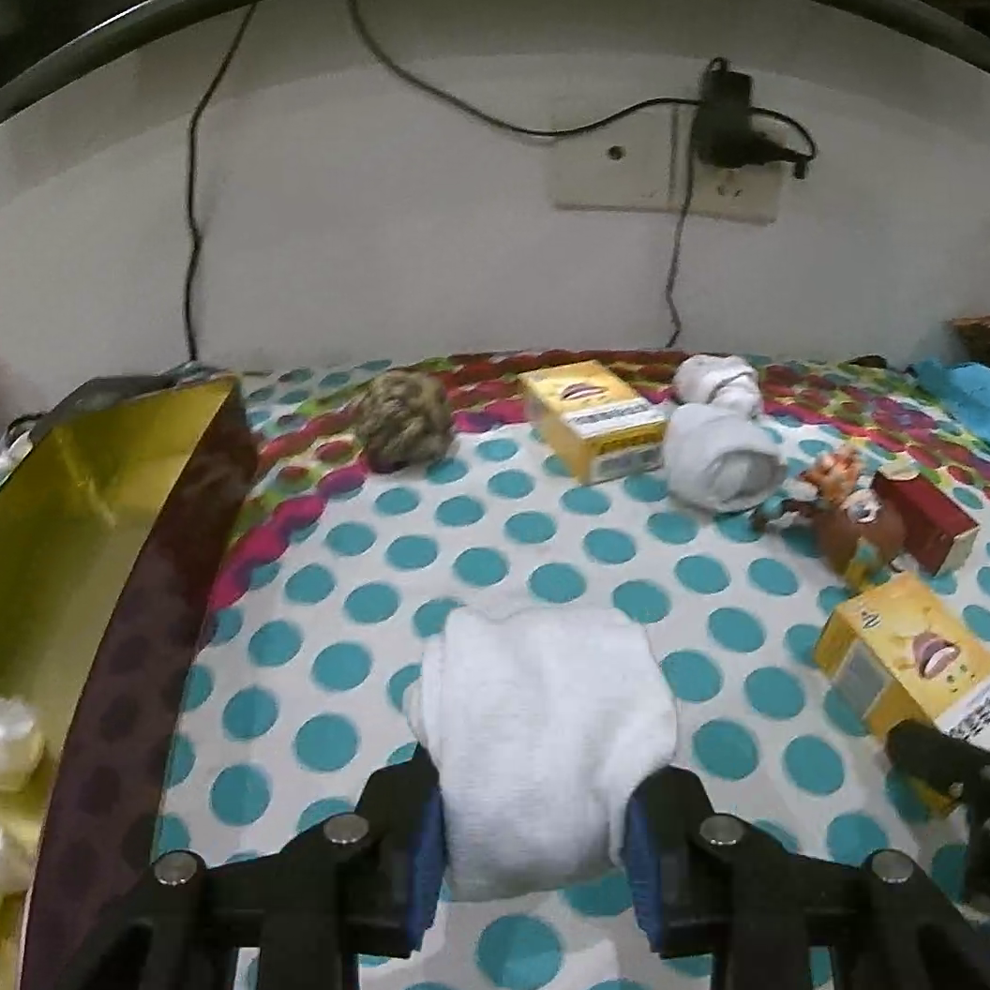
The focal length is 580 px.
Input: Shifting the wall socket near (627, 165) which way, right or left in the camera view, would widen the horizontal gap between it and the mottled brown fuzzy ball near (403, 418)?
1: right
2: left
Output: 1
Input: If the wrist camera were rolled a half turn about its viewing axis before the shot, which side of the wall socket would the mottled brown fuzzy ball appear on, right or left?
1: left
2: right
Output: 2
